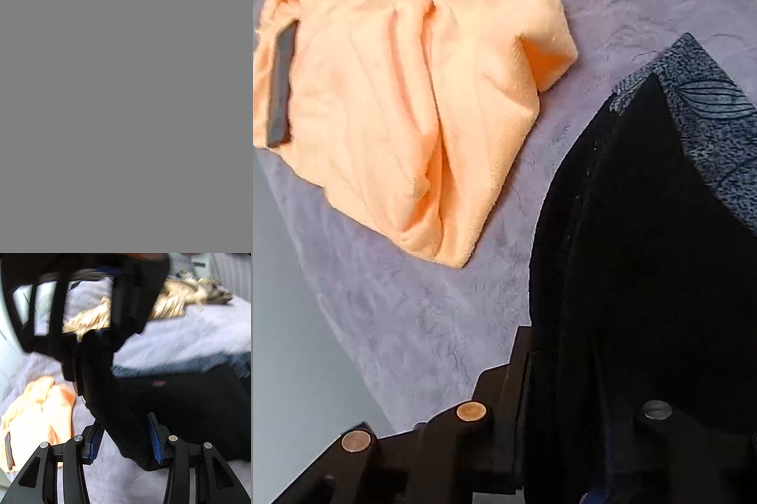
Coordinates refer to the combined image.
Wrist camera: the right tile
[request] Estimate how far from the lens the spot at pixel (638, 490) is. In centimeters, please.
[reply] 6.1 centimeters or so.
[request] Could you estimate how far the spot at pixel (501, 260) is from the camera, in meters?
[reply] I'd estimate 0.280 meters.
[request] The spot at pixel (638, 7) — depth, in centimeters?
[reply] Approximately 18.9 centimeters.
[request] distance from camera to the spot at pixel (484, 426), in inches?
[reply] 3.0 inches from the camera.
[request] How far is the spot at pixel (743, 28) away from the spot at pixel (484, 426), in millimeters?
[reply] Roughly 223 millimeters.
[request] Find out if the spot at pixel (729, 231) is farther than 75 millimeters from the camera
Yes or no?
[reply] Yes.
